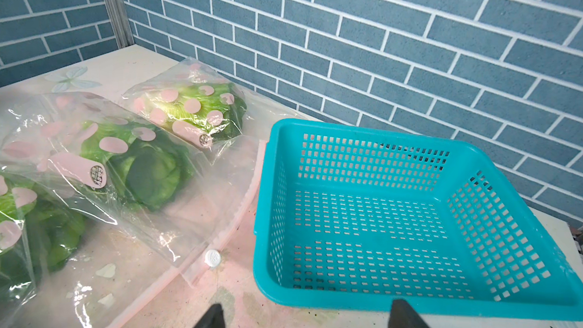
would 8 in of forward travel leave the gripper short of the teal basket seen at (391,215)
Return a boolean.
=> true
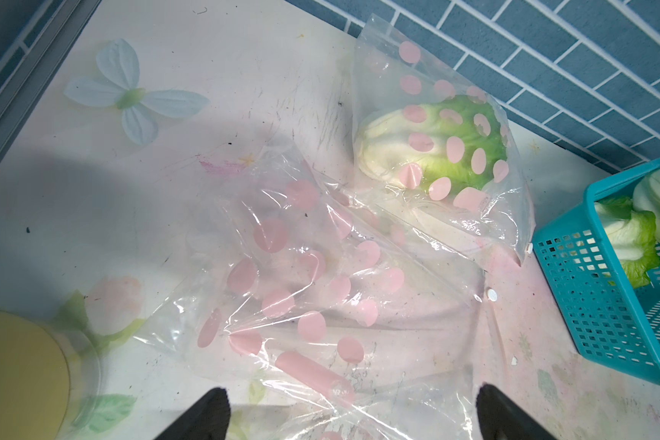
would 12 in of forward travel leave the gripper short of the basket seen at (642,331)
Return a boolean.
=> false
